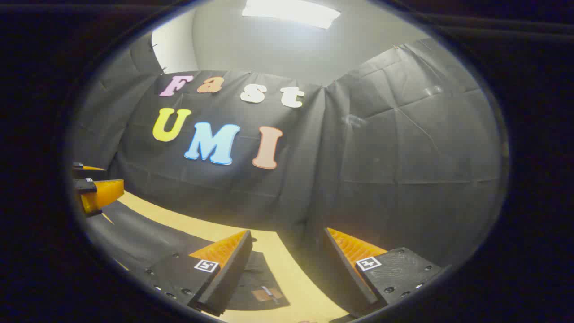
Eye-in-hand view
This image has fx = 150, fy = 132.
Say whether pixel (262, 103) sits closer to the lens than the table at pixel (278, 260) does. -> no
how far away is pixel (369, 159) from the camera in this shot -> around 59.9 cm
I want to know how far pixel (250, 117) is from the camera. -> around 101.2 cm
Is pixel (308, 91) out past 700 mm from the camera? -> yes
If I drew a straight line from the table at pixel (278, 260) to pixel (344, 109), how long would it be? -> around 105.9 cm
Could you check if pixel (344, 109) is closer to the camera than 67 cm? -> no
